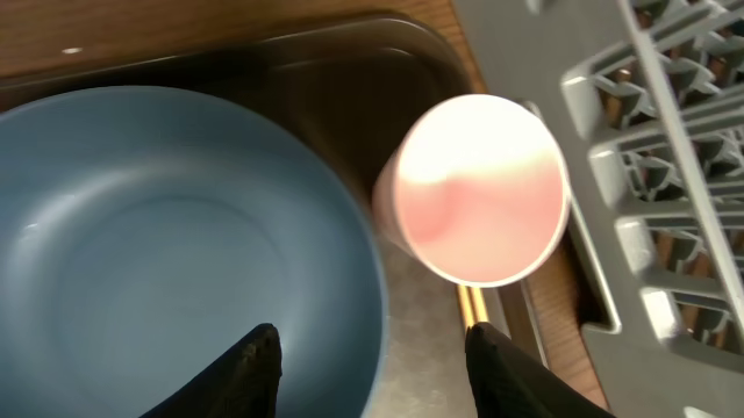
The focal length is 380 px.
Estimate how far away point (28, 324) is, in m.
0.179
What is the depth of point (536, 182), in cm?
16.3
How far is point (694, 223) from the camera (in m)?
0.164
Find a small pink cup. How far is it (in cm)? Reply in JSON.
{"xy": [471, 199], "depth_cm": 20.7}
